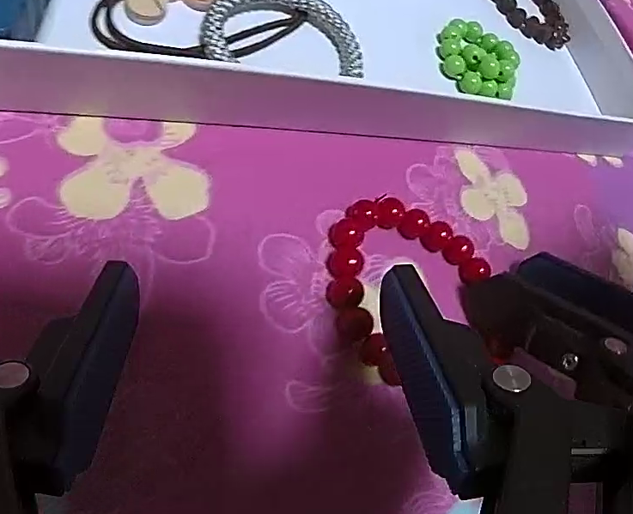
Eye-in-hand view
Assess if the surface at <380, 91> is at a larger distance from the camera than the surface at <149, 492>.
Yes

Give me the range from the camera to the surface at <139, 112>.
0.142m

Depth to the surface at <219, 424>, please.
0.126m

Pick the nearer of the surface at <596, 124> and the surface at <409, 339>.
The surface at <409, 339>

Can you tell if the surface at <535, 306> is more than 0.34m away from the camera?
No

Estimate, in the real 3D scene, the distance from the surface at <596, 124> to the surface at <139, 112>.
0.181m

